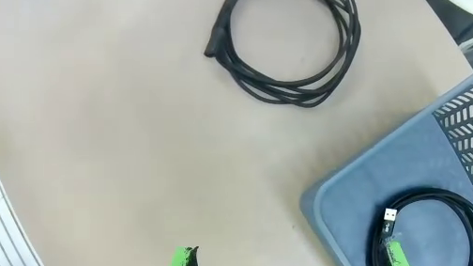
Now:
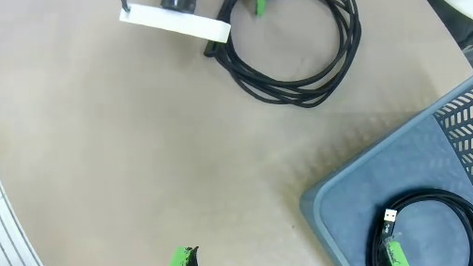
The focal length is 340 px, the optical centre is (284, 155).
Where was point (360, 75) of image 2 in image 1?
[360, 75]
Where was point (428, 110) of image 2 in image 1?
[427, 109]
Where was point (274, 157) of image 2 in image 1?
[274, 157]
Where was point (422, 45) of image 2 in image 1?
[422, 45]
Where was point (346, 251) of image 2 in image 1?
[347, 250]
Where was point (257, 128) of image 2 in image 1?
[257, 128]
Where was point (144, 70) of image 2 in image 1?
[144, 70]
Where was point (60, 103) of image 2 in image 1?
[60, 104]
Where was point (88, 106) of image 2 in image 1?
[89, 106]
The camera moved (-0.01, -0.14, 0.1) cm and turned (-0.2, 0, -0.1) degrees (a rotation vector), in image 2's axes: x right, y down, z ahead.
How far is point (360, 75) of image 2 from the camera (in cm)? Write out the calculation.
Match in image 1: (360, 75)
Lens distortion: small
Corrected for the turn = (360, 75) rotated by (0.2, 0, 0.1) degrees = (360, 74)
Disparity in y = 74 - 75 = -1 px, too small to triangulate
Estimated depth ≈ 38.7 cm
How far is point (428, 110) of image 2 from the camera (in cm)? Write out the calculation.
Match in image 1: (427, 109)
Lens distortion: too large to triangulate
Estimated depth ≈ 26.0 cm
